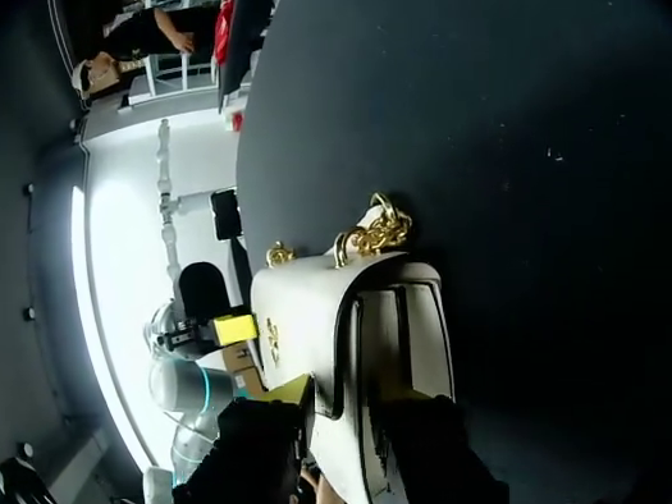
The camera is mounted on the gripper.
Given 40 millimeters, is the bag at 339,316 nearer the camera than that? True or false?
false

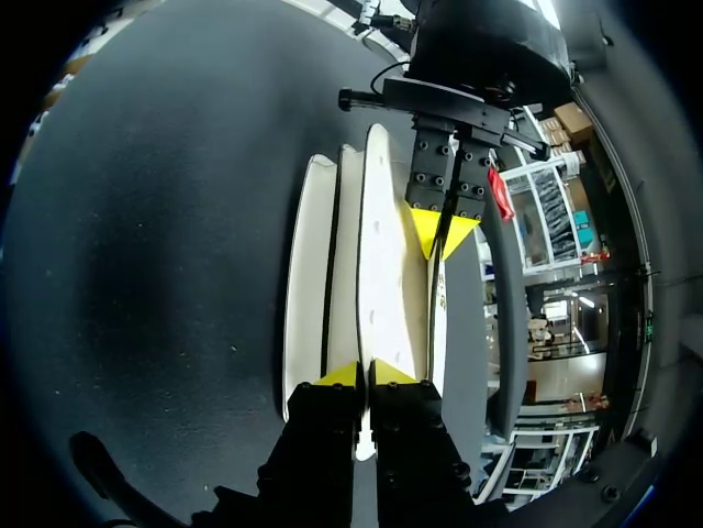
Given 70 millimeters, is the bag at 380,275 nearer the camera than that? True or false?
false

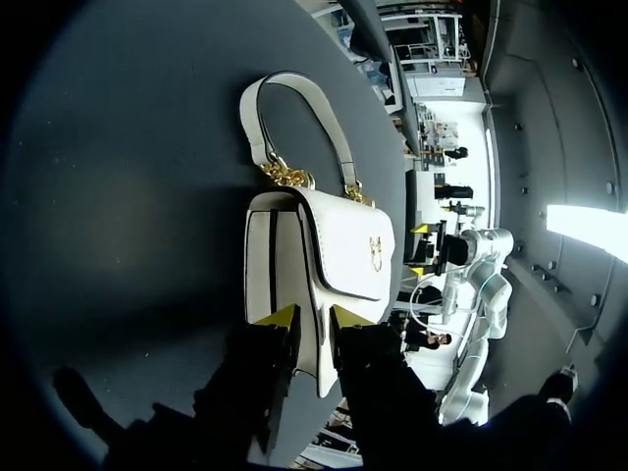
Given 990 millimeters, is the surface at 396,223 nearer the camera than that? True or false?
true

